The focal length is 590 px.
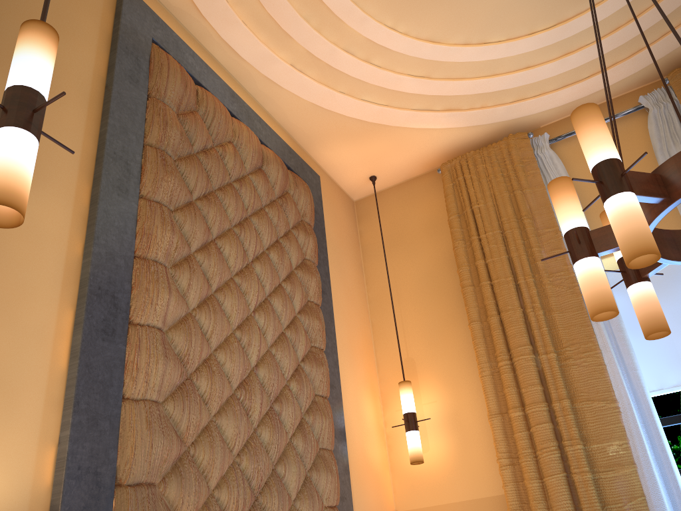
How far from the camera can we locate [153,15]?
3.05m

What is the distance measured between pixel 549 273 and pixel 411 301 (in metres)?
1.04

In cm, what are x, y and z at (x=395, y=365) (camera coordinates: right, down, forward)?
(40, 71, 429)

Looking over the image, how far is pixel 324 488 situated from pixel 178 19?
2705 millimetres

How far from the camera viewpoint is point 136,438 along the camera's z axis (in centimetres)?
203

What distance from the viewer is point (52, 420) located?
1.87 metres

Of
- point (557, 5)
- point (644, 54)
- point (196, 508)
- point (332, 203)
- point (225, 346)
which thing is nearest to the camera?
point (196, 508)

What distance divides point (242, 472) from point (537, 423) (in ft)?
6.00

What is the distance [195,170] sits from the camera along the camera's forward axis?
2.87 m

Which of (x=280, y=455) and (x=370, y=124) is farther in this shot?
(x=370, y=124)

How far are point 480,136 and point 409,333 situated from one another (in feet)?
5.24

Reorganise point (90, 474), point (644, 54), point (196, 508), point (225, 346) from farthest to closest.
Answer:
point (644, 54) > point (225, 346) > point (196, 508) > point (90, 474)

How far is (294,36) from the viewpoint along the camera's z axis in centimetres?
351

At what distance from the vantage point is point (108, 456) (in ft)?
6.41

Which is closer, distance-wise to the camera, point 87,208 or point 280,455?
point 87,208

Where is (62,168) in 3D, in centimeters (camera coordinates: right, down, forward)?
(-106, -38, 224)

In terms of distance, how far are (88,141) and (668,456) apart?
3.29 meters

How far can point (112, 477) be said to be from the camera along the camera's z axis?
194 cm

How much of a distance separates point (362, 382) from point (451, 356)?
65 centimetres

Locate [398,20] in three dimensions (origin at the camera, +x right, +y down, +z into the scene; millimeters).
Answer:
(343, -1471, 3515)

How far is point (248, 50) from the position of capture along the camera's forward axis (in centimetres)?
356

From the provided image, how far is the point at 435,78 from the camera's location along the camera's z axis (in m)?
3.94

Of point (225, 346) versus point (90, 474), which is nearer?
point (90, 474)
